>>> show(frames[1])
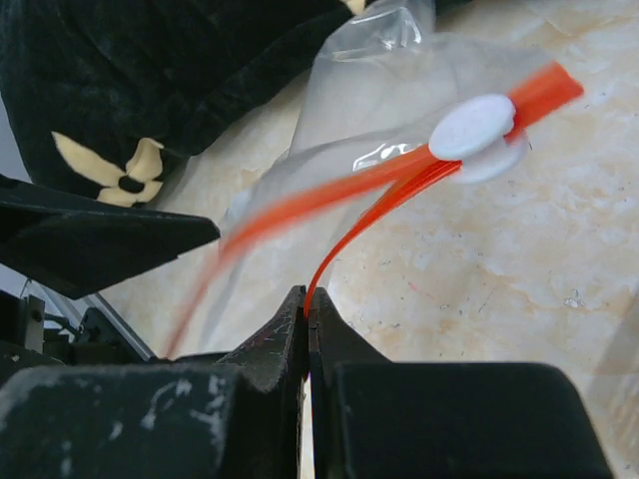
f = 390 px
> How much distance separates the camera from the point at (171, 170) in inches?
18.8 inches
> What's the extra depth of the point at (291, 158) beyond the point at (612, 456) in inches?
6.7 inches
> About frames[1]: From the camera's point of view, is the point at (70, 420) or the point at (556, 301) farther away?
the point at (556, 301)
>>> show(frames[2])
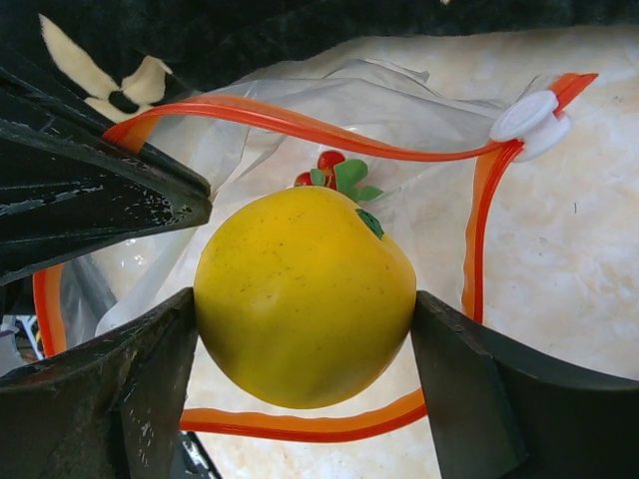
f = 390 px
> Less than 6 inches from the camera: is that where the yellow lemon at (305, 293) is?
yes
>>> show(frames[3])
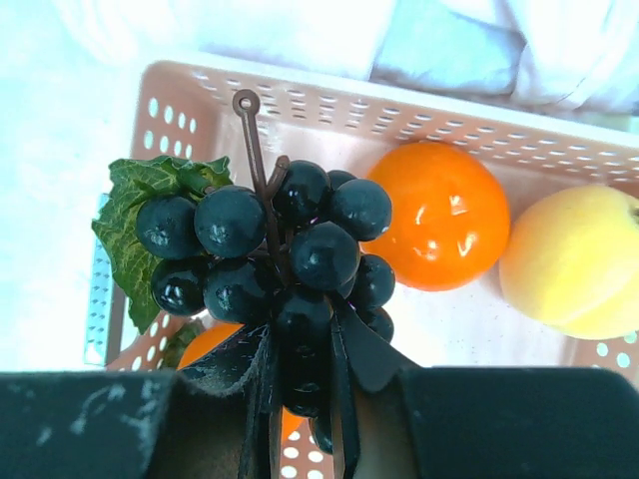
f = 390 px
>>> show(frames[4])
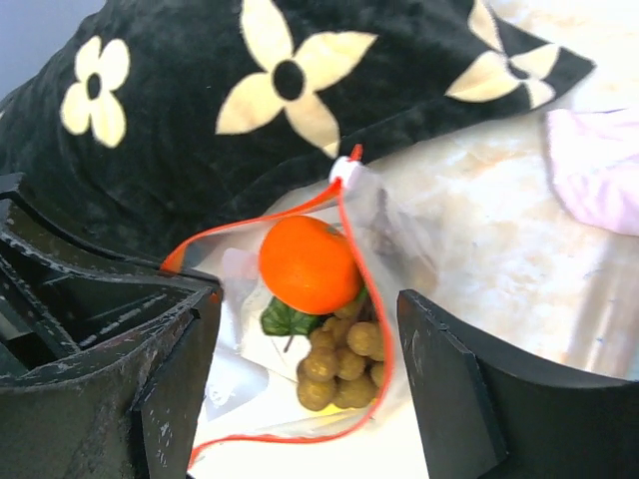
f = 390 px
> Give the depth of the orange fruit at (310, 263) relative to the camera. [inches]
10.0 inches
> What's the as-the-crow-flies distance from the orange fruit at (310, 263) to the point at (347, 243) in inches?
1.2 inches
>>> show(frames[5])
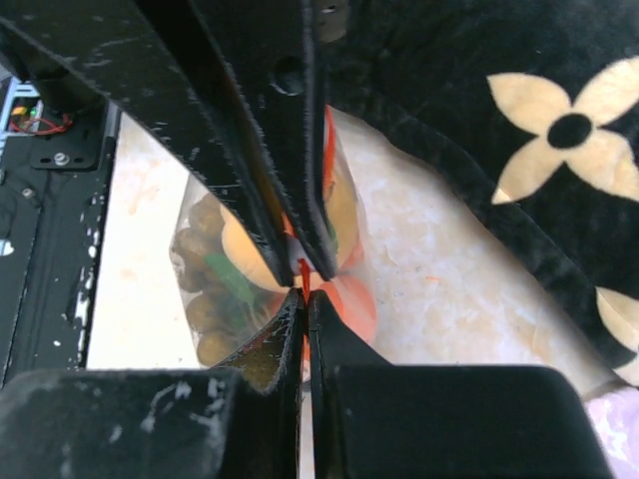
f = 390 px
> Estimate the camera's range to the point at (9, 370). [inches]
14.0 inches
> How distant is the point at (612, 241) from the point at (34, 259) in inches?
21.9 inches
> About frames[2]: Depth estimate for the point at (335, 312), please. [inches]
4.4 inches
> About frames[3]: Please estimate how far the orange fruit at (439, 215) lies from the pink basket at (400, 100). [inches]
2.4 inches
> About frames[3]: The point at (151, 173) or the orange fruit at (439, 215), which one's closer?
the point at (151, 173)
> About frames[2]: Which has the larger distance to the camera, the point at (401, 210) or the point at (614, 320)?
the point at (401, 210)
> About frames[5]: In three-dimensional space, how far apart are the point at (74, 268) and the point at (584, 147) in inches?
19.7 inches
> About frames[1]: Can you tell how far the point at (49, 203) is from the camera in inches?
5.7 inches
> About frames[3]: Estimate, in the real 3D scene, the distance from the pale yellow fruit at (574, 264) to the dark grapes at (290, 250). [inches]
5.9 inches
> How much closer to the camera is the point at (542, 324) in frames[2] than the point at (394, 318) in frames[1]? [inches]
2.3 inches
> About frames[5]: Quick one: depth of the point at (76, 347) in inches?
14.5 inches
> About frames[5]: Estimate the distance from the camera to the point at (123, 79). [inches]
2.9 inches
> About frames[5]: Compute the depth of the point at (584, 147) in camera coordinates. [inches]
13.3 inches
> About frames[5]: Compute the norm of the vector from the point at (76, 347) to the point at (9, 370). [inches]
2.2 inches
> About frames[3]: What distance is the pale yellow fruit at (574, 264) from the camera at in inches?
7.2 inches
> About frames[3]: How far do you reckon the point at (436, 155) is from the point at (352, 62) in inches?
2.5 inches
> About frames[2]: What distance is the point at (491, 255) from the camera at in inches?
11.4 inches
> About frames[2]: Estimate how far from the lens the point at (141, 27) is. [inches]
12.6 inches
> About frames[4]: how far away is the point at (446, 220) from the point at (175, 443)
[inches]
14.4 inches
